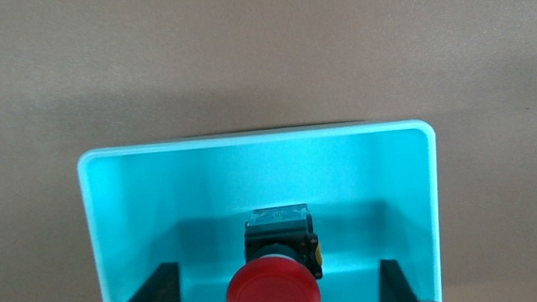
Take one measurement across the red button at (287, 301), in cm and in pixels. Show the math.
Physical span ≈ 3.9 cm
Opposite edges: (227, 301), (320, 301)
Span in pixels = 320 - 227 = 93 px
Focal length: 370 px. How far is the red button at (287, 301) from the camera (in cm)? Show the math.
Depth = focal length · physical span / span in pixels = 370 · 3.9 / 93 = 15.5 cm
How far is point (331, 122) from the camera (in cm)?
21.7
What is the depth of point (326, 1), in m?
0.20
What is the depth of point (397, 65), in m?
0.21
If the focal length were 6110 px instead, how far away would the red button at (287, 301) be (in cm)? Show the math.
Depth = focal length · physical span / span in pixels = 6110 · 3.9 / 93 = 256.2 cm
